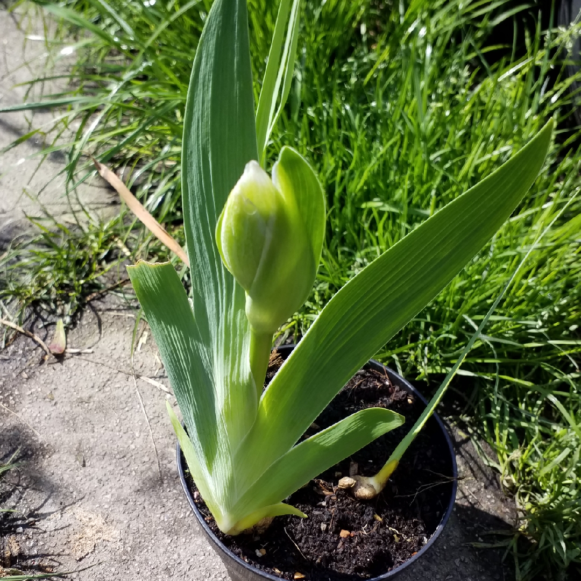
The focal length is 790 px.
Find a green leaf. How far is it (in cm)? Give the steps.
Pixel: (384, 303)
Opposite edges: (236, 463), (550, 123)
Size in the image = sqrt((550 - 236)^2 + (463 - 123)^2) = 463 px
Real size: about 17.3 cm
Depth = focal length * real size / size in the image = 790 * 17.3 / 463 = 29.5 cm
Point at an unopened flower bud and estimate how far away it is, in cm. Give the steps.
Pixel: (274, 238)
Opposite edges: (265, 332), (284, 147)
Size in the image = sqrt((284 - 265)^2 + (332 - 147)^2) = 186 px
Real size: about 6.2 cm
Depth = focal length * real size / size in the image = 790 * 6.2 / 186 = 26.3 cm
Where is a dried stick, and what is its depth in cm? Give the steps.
Pixel: (140, 211)
Opposite edges: (93, 159), (188, 265)
Size in the image = sqrt((188 - 93)^2 + (265 - 159)^2) = 142 px
Real size: about 7.9 cm
Depth = focal length * real size / size in the image = 790 * 7.9 / 142 = 44.0 cm
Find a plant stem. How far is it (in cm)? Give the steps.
Pixel: (260, 357)
Opposite edges: (259, 399), (260, 333)
Size in the image = sqrt((260 - 259)^2 + (399 - 333)^2) = 66 px
Real size: about 2.7 cm
Depth = focal length * real size / size in the image = 790 * 2.7 / 66 = 32.3 cm
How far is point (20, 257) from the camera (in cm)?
58.6
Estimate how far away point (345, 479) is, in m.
0.377
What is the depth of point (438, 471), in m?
0.388
